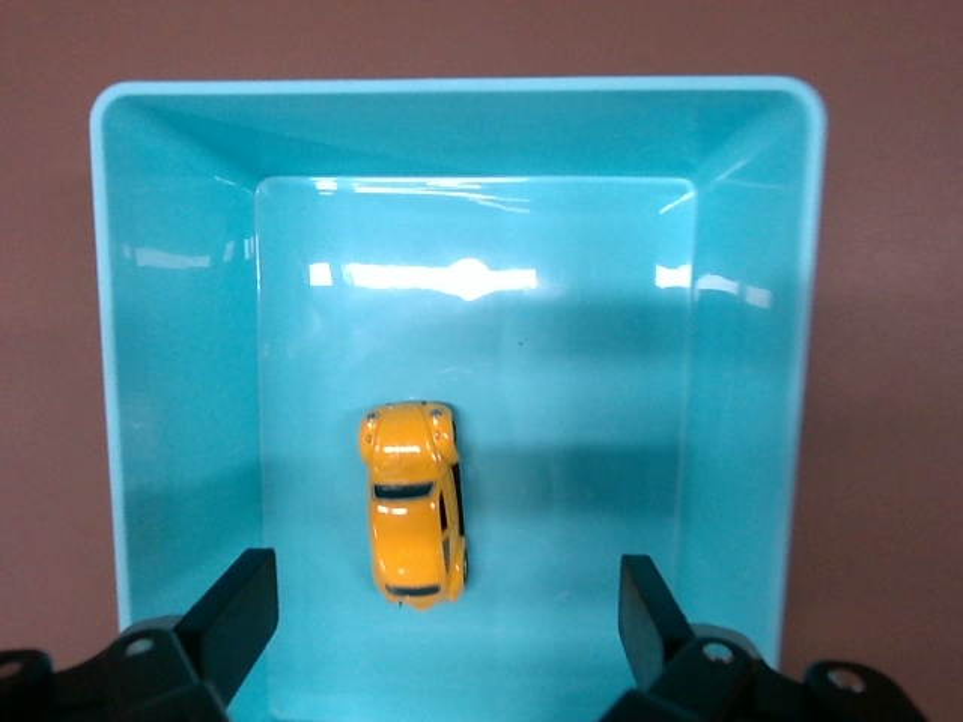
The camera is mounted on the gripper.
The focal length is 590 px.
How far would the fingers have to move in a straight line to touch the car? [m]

0.11

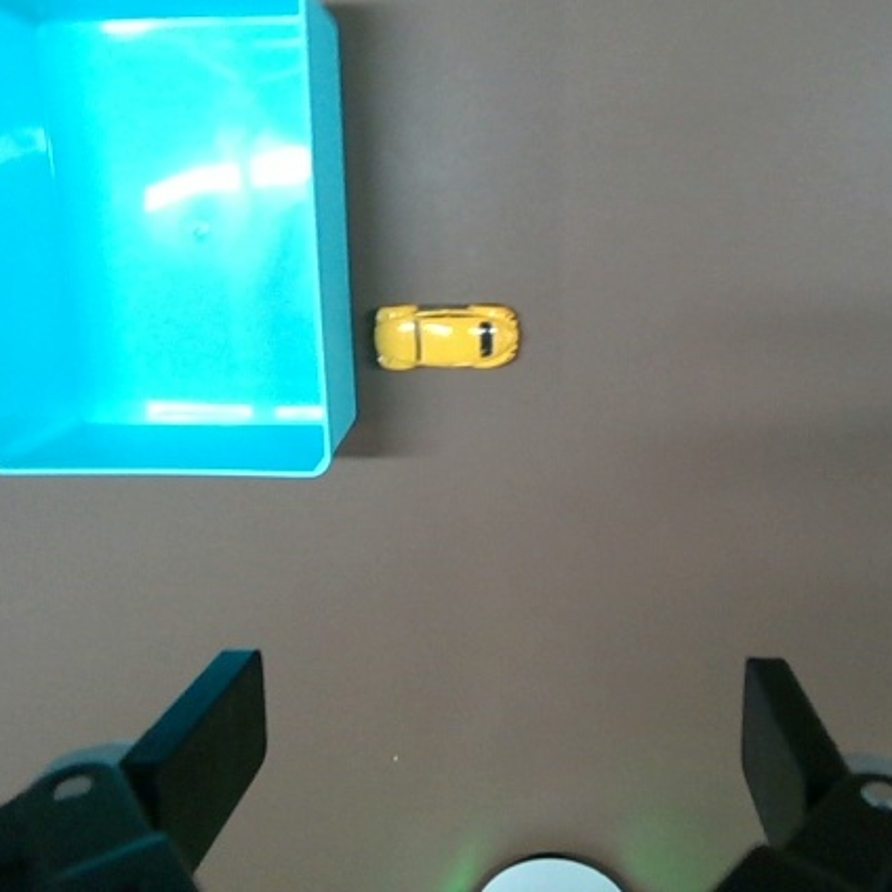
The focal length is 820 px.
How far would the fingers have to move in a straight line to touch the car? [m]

0.45

